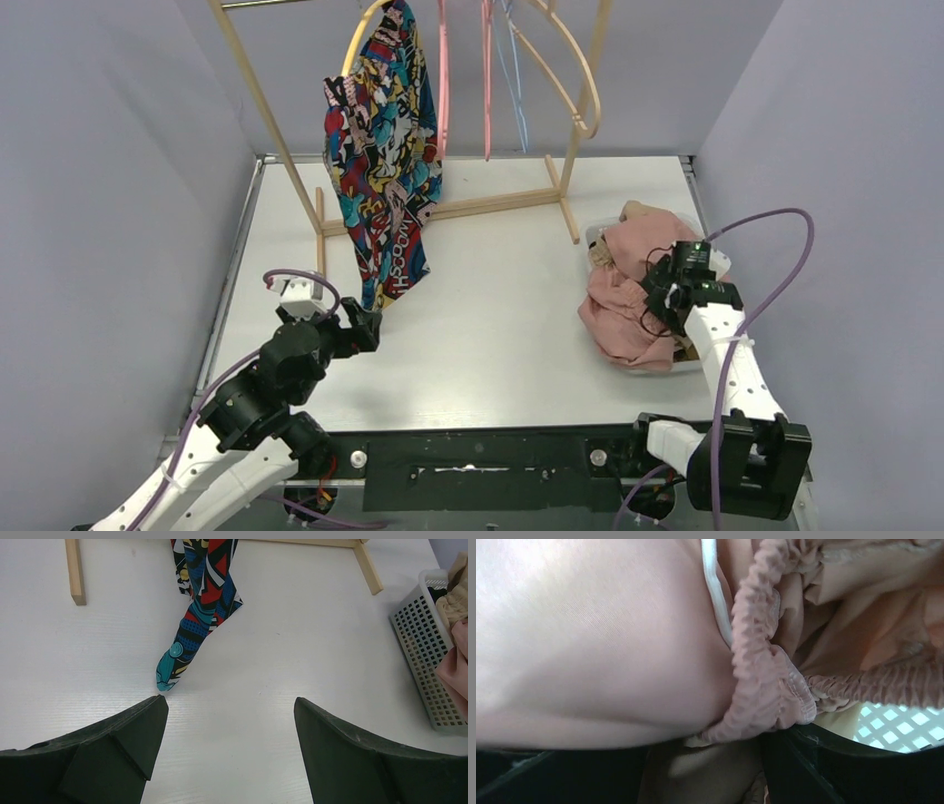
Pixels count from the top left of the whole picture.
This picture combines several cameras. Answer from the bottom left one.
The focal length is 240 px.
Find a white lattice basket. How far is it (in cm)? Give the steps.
Pixel: (425, 666)
Edge pixels: (417, 586), (436, 730)
Size in the image = sqrt((436 - 417)**2 + (730 - 586)**2) = 145 px
True size ~ 29.2 cm
Depth = focal length * true size / size in the image = 240 * 29.2 / 145 = 48.3 cm
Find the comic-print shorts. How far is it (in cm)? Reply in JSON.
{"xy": [204, 594], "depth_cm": 19.0}
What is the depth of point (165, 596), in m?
0.373
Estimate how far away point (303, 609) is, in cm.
46.5
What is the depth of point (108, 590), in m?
0.345
